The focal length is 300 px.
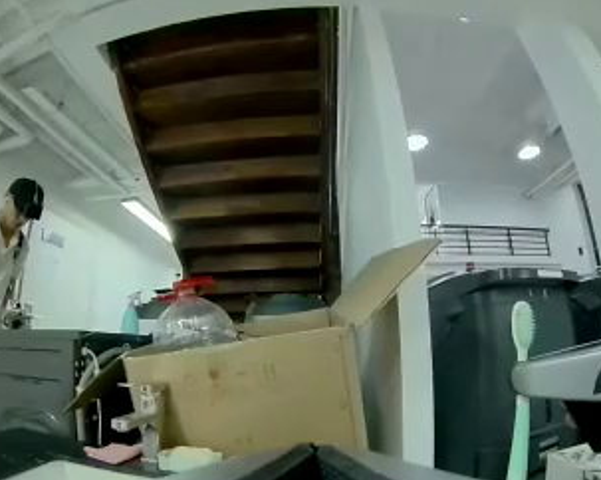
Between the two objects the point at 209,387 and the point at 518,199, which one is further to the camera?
the point at 518,199

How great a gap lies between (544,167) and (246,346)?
7440 millimetres

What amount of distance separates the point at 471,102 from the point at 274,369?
5089mm

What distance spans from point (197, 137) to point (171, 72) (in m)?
0.424

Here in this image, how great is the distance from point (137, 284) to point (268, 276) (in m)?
2.055

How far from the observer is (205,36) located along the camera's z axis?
157.1cm

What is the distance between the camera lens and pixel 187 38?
1.576 metres

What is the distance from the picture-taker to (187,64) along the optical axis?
1.625 m

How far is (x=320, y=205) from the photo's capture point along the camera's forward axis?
213.8 cm

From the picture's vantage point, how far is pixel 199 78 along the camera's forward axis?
68.39 inches

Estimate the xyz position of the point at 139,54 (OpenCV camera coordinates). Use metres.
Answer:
(-0.925, -1.122, 1.573)

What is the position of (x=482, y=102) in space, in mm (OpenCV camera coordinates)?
(2732, -2225, 4113)

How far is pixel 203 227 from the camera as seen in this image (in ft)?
7.554

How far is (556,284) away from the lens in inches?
32.99

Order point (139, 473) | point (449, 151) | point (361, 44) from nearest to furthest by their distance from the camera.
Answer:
1. point (139, 473)
2. point (361, 44)
3. point (449, 151)

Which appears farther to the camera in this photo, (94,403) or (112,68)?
(112,68)

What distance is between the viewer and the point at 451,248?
6.460 meters

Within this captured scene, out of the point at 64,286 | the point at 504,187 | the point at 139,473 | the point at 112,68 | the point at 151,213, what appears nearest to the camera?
the point at 139,473

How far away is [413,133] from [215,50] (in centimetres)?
425.5

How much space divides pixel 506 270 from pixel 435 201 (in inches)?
251.48

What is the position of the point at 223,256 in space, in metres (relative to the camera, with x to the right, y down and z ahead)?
(-0.640, 0.128, 2.445)

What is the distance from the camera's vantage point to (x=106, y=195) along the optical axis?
2.711 m

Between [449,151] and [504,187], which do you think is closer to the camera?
[449,151]
